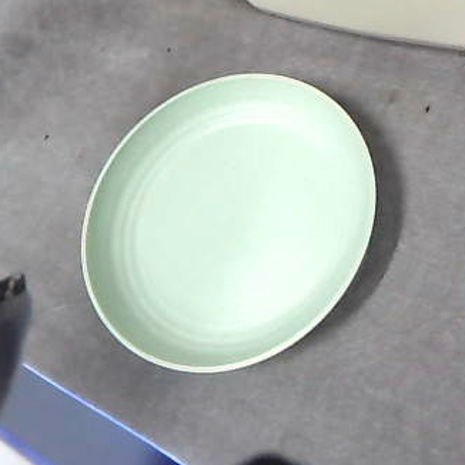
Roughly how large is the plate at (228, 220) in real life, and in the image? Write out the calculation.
True size ≈ 19.7 cm
Edge pixels: (128, 349), (329, 97)
Size in pixels = sqrt((329 - 128)^2 + (349 - 97)^2) = 322 px
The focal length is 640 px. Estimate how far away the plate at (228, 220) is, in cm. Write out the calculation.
Depth = focal length * true size / size in pixels = 640 * 19.7 / 322 = 39.2 cm
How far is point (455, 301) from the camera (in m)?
0.35
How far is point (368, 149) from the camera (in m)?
0.41
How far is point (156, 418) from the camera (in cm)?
38.4
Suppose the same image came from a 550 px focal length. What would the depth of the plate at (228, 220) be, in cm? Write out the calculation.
Depth = focal length * true size / size in pixels = 550 * 19.7 / 322 = 33.6 cm
